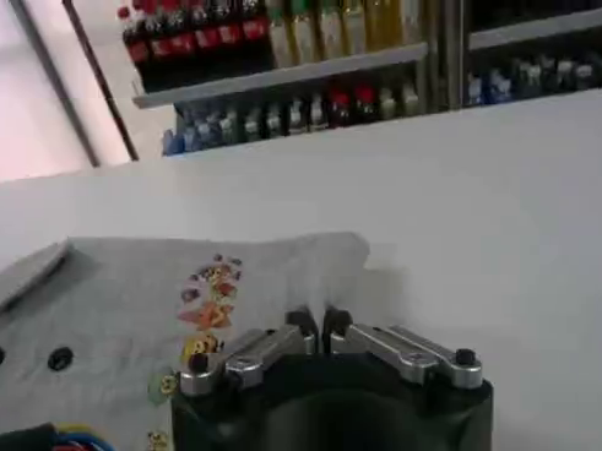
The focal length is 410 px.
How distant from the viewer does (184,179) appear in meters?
0.478

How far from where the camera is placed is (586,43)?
123.4 cm

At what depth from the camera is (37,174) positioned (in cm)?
220.0

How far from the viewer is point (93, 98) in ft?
6.382

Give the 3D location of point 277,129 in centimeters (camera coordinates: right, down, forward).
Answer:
(-7.3, -30.5, 129.8)

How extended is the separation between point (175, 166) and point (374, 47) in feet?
2.809

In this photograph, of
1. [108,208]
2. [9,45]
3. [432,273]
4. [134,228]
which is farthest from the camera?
[9,45]

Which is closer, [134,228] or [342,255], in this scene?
[342,255]

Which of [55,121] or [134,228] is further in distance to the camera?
[55,121]

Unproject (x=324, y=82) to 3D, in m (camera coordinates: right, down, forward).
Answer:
(0.080, -0.487, 1.391)

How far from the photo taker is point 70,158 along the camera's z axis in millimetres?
2134

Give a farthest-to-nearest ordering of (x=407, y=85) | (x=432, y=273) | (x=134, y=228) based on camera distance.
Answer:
1. (x=407, y=85)
2. (x=134, y=228)
3. (x=432, y=273)

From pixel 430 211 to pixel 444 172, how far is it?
0.067m

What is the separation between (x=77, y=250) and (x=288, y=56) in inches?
38.44

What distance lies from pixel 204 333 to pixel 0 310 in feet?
0.587

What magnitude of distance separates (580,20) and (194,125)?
1.225 m

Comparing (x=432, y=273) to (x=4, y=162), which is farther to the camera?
(x=4, y=162)

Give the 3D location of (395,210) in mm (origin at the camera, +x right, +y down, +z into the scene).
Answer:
(79, -13, 337)

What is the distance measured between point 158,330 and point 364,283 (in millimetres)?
140

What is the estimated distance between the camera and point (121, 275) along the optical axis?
326mm

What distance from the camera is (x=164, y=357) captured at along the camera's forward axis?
0.243 m

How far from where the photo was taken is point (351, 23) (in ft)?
3.686

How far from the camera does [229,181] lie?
1.466ft
